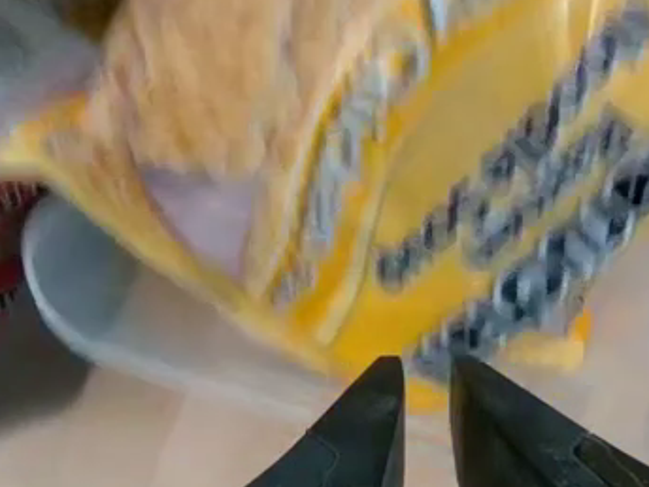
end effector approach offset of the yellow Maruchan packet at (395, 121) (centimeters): 3
